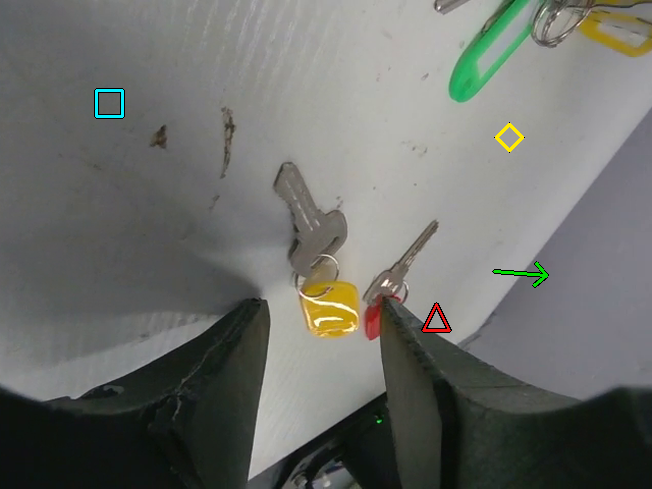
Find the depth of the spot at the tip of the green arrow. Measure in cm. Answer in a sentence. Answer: The distance between the lens and the spot at the tip of the green arrow is 58.6 cm.
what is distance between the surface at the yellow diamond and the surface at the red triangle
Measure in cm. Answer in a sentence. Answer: A string stretched from the surface at the yellow diamond to the surface at the red triangle would measure 17.8 cm.
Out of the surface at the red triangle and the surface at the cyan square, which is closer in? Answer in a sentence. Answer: Between the surface at the red triangle and the surface at the cyan square, the one more in the foreground is the surface at the cyan square.
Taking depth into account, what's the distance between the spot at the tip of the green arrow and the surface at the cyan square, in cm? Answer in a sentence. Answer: Measured in 3D, the distance from the spot at the tip of the green arrow to the surface at the cyan square is 61.3 cm.
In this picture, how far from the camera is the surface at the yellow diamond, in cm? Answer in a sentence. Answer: Relative to the camera, the surface at the yellow diamond sits at a depth of 21.9 cm.
